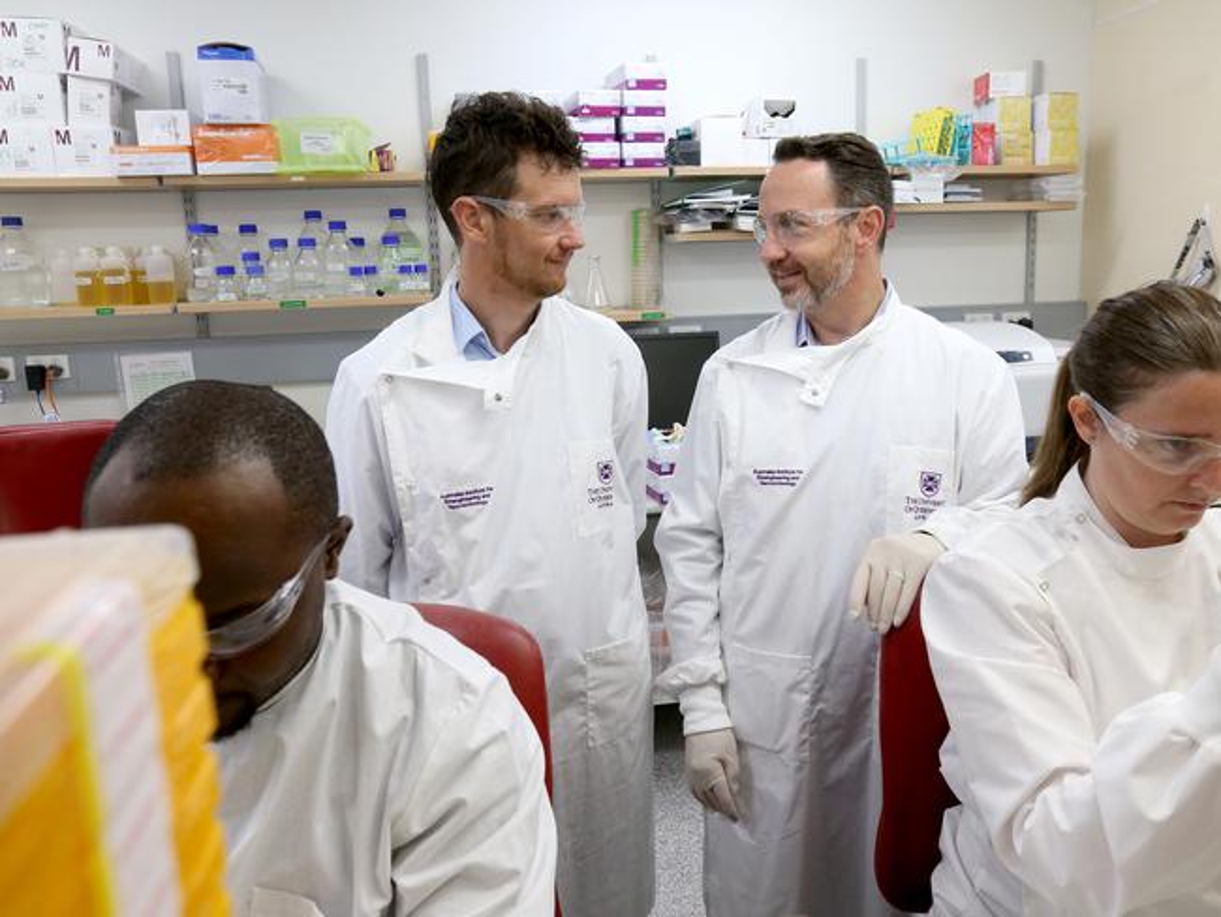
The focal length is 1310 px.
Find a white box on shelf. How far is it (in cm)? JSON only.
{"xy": [106, 62], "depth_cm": 267.4}
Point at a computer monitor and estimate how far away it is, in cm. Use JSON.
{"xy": [673, 371], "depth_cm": 292.2}
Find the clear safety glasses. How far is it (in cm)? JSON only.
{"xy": [263, 615], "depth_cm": 127.7}
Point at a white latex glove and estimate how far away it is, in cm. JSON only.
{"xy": [891, 577], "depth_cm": 169.7}
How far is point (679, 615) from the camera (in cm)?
196.5
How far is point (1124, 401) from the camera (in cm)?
153.4
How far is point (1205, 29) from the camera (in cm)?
287.8
